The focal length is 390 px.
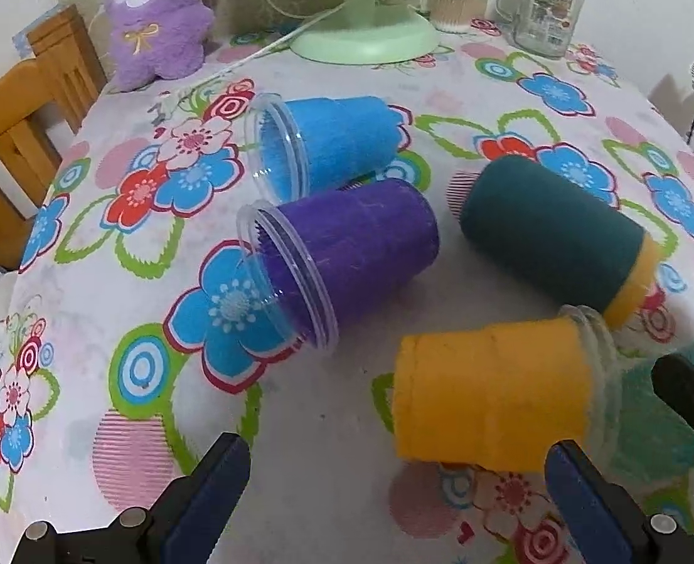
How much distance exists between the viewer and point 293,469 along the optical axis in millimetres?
164

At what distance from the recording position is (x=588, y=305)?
169 mm

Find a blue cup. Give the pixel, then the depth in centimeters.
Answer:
(327, 141), 20.5 centimeters

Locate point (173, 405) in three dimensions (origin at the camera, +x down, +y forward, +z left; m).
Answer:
(0.062, 0.184, 0.094)

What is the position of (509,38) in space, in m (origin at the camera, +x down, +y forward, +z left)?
(-0.341, 0.415, -0.204)

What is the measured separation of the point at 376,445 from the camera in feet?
0.551

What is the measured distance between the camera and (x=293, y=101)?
20.9 centimetres

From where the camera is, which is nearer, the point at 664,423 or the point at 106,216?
the point at 664,423

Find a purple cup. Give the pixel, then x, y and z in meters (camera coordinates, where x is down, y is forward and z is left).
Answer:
[341, 263], at (-0.007, 0.151, 0.002)

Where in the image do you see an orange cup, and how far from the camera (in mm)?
[491, 394], 120 mm

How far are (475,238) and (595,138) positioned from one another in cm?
21.5

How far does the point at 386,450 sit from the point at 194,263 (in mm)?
160

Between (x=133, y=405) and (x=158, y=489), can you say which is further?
(x=133, y=405)

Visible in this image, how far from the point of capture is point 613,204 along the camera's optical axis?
0.804ft

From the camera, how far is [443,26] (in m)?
0.414

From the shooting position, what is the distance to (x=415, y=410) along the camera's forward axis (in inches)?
5.05

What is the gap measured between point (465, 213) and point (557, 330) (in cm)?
9.3

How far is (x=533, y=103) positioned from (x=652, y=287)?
0.215 m

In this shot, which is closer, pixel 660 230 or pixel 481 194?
pixel 481 194

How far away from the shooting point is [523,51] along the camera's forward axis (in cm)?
39.2
